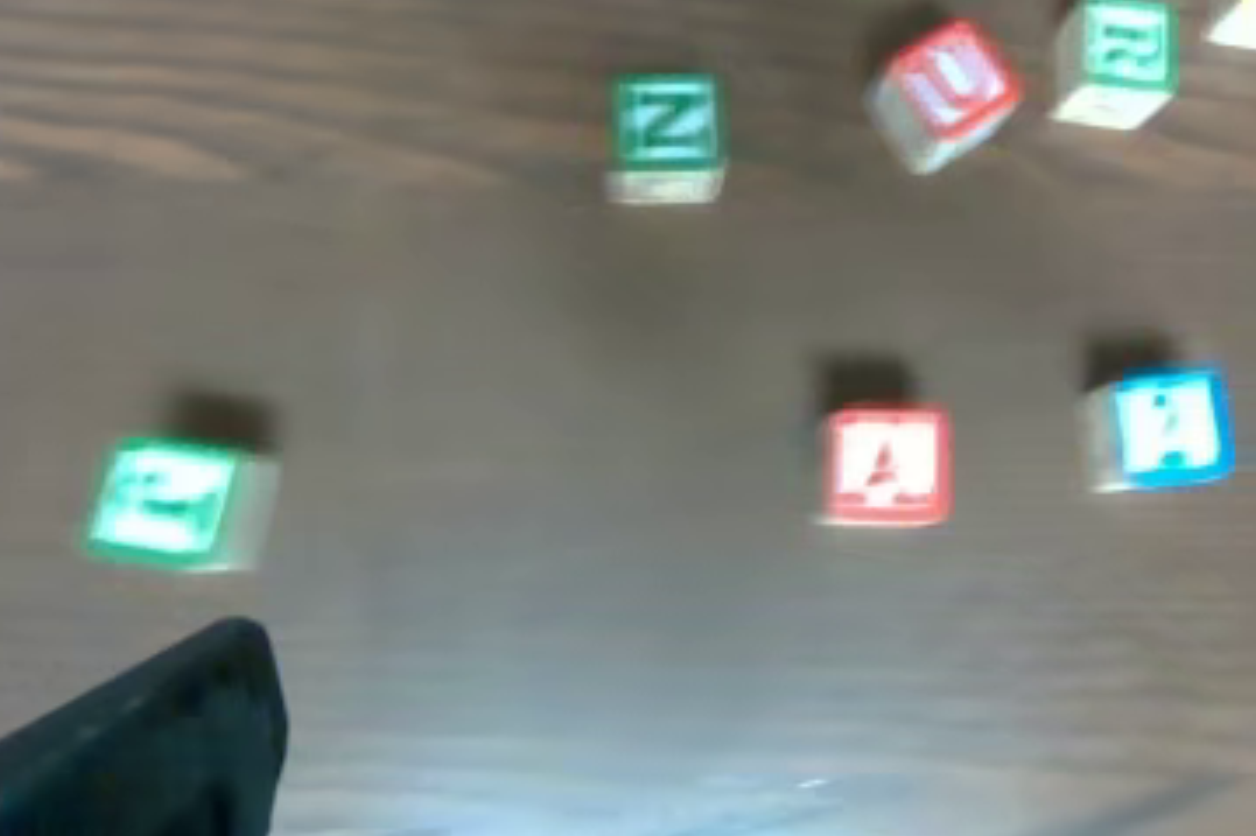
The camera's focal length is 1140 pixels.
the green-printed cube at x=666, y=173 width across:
3.0 centimetres
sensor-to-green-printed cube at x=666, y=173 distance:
31.9 centimetres
